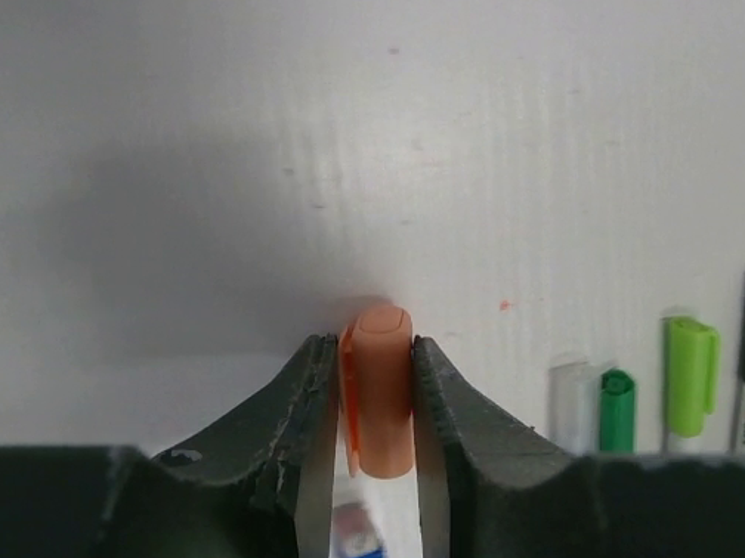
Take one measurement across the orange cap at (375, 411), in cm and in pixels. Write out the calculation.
True span ~ 4.2 cm
Edges: (374, 307), (377, 477)
Apparent span = sqrt((377 - 374)**2 + (477 - 307)**2) = 170 px
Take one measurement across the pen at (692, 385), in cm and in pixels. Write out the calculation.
True span ~ 1.6 cm
Edges: (665, 385), (716, 385)
Apparent span = 716 - 665 = 51 px
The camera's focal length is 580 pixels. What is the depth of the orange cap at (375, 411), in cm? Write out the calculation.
Distance = focal length * true span / apparent span = 580 * 4.2 / 170 = 14.3 cm
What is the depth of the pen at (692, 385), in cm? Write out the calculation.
Distance = focal length * true span / apparent span = 580 * 1.6 / 51 = 18.2 cm
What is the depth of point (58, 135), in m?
0.120
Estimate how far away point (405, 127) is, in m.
0.144
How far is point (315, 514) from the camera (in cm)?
9.3
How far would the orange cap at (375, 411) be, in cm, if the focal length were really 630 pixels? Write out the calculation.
Distance = focal length * true span / apparent span = 630 * 4.2 / 170 = 15.6 cm
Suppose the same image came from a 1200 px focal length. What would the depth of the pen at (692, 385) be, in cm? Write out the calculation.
Distance = focal length * true span / apparent span = 1200 * 1.6 / 51 = 37.6 cm
